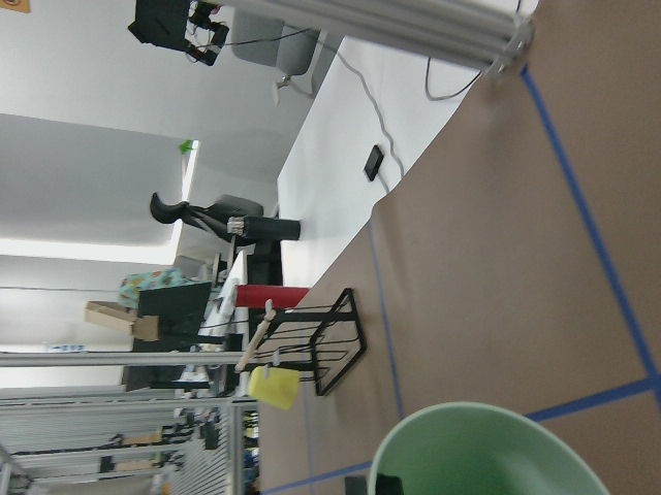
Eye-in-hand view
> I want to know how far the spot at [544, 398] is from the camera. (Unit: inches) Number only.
20.9
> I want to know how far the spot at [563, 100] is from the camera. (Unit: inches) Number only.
20.3
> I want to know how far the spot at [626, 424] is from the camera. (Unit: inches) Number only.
17.1
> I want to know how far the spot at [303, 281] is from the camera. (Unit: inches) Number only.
63.4
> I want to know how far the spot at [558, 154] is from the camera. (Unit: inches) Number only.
20.5
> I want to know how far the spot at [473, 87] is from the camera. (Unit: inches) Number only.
26.3
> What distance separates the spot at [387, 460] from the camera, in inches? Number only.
6.3
